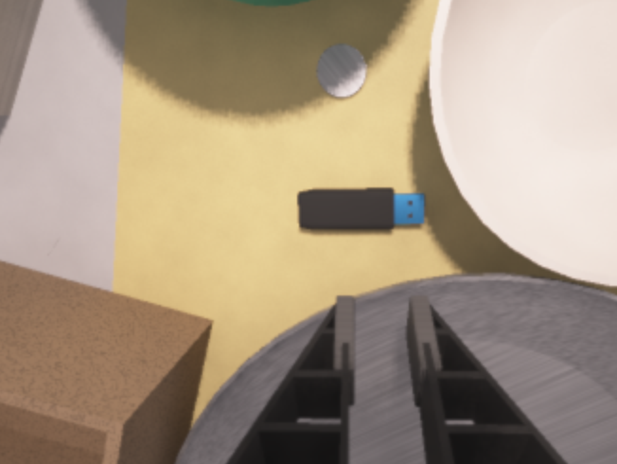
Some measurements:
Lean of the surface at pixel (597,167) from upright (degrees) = 82 degrees
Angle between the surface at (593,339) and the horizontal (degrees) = 27 degrees
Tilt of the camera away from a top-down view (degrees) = 14 degrees
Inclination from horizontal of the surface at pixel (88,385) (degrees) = 90 degrees
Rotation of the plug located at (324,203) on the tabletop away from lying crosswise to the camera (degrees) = 2 degrees
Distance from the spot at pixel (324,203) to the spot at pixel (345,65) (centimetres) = 5.3 cm
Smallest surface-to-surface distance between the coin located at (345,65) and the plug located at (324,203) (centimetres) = 3.5 cm
